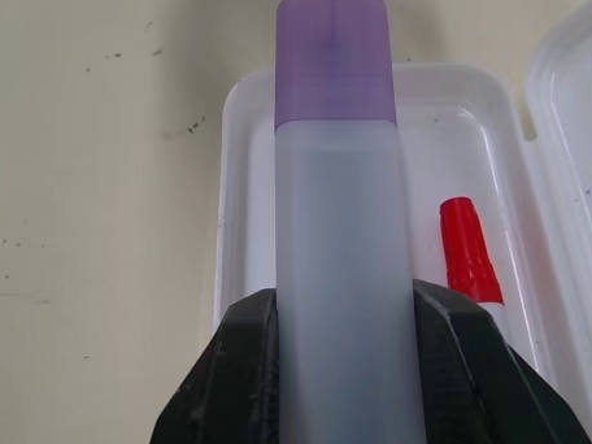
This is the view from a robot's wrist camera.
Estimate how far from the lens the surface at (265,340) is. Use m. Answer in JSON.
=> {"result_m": 0.074}
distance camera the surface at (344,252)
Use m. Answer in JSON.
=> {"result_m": 0.088}
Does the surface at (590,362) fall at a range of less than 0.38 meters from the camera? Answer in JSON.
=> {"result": true}
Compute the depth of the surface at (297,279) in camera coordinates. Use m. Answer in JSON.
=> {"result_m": 0.088}
